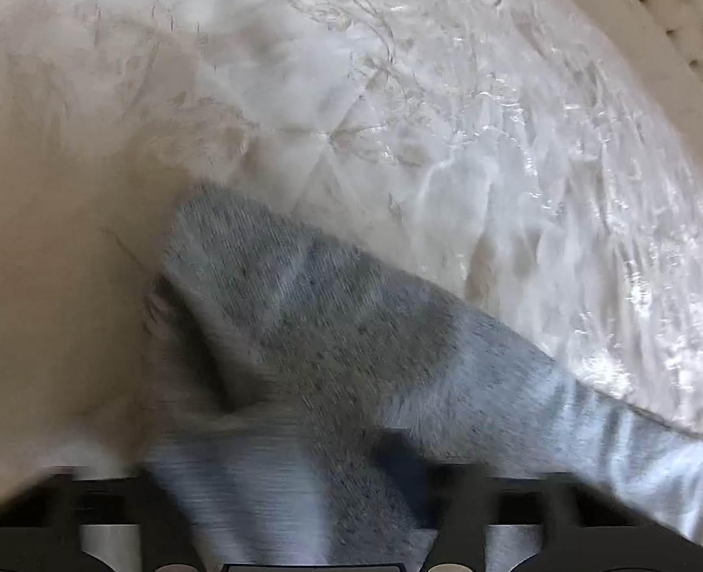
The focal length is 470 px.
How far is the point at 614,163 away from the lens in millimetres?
428

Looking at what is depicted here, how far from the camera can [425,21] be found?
0.339 m

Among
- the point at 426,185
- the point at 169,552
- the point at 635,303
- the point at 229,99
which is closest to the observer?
the point at 169,552

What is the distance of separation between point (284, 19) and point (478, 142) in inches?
5.75

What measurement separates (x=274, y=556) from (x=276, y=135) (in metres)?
0.171

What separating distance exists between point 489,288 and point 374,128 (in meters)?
0.104

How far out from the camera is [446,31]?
349mm

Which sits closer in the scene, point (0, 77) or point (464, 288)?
point (0, 77)

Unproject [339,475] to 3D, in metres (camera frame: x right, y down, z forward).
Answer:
(-0.003, 0.059, 0.139)

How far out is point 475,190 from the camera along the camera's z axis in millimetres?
269

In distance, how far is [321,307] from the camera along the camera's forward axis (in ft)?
0.556

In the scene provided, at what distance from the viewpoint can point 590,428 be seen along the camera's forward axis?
24.1 centimetres

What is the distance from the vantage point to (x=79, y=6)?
175mm

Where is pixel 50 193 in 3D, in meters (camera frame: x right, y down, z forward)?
(-0.104, -0.036, 0.138)

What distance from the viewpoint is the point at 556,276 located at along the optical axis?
0.917 feet

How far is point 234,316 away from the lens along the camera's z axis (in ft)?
0.492

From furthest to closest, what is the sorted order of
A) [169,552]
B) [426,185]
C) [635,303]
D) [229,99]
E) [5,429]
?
[635,303] > [426,185] > [229,99] > [5,429] > [169,552]

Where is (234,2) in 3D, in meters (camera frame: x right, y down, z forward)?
(-0.063, -0.169, 0.233)

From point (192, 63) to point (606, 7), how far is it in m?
1.361

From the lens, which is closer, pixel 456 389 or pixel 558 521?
pixel 558 521

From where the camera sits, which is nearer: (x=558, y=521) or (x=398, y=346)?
(x=558, y=521)

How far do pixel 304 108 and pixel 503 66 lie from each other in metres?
0.251

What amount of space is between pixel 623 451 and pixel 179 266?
280 mm
